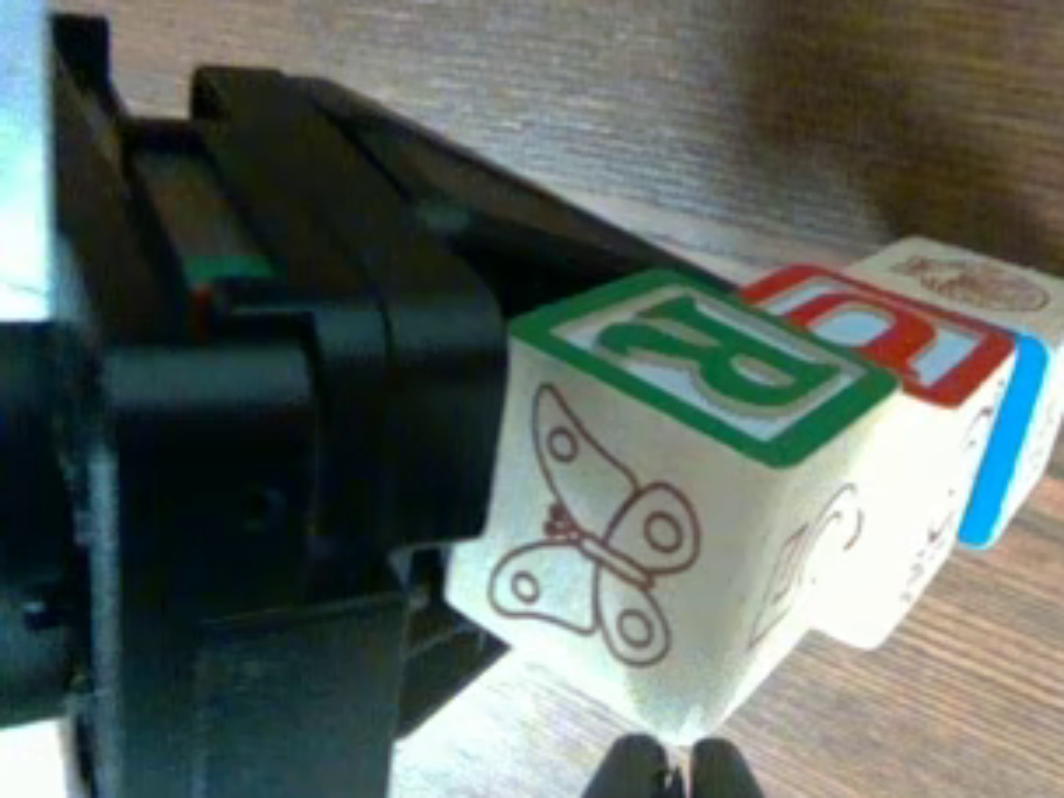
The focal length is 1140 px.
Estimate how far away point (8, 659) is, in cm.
9.5
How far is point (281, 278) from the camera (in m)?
0.081
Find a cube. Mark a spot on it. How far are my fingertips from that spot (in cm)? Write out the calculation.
Where the fingertips would meet: at (666, 794), depth: about 9.5 cm
Cube: at (673, 526), depth: about 9.8 cm
Forward = object depth - fingertip depth = 9.8 - 9.5 = 0.3 cm
Right of the fingertips: about 0.1 cm
Down from the fingertips: about -2.2 cm
Distance = sqrt(forward^2 + right^2 + down^2) = sqrt(0.3^2 + 0.1^2 + (-2.2)^2) = 2.2 cm
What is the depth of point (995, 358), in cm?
12.9
